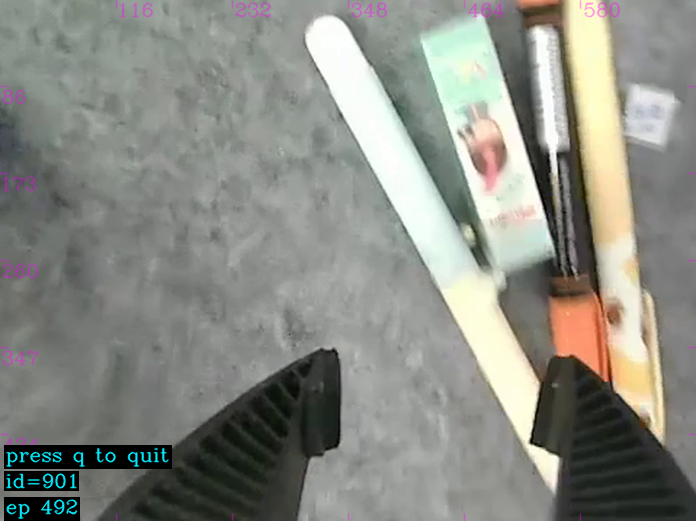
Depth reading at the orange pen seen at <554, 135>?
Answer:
About 16.3 cm.
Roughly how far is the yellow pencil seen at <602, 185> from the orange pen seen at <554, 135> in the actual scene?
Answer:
About 1.8 cm apart.
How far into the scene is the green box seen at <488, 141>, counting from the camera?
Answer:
Looks like 15.6 cm.
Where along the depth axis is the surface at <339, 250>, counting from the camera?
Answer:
Roughly 17.7 cm.
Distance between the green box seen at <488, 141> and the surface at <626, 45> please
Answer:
Approximately 5.0 cm.
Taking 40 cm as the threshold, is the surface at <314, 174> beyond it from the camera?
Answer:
No
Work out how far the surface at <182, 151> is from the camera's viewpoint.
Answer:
I'd estimate 17.1 cm.
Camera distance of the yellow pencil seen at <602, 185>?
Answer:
Around 16.6 cm.
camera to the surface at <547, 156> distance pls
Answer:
It's roughly 16.5 cm from the lens.
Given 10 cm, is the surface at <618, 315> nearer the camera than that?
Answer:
No
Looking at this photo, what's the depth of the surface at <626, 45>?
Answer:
Around 16.8 cm.
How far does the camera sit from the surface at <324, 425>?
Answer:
The depth is 11.7 cm.
